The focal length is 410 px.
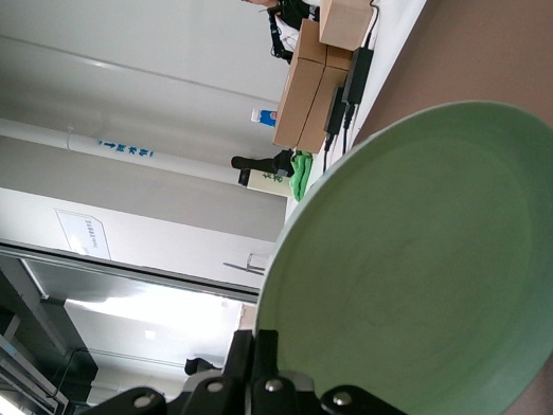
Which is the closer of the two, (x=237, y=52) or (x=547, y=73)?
(x=547, y=73)

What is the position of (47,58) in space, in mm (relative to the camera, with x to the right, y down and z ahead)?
(-1579, -1025, 2796)

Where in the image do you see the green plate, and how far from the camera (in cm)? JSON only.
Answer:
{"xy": [435, 270], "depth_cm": 18.7}

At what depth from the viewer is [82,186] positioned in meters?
2.903

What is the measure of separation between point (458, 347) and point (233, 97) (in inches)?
110.47

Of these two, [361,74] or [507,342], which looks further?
[361,74]

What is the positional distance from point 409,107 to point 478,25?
0.144 m

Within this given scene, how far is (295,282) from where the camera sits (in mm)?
165

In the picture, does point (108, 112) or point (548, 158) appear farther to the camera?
point (108, 112)

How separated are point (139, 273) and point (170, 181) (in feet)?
5.988

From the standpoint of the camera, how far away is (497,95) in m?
0.328

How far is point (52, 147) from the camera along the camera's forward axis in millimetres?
3021

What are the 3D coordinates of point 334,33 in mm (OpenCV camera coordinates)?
(133, -403, 936)

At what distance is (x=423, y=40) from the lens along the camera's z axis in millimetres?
519

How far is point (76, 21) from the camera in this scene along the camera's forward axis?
102.41 inches

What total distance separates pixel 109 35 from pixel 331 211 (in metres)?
2.936

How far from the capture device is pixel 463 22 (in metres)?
0.413

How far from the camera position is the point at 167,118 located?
3.016 m
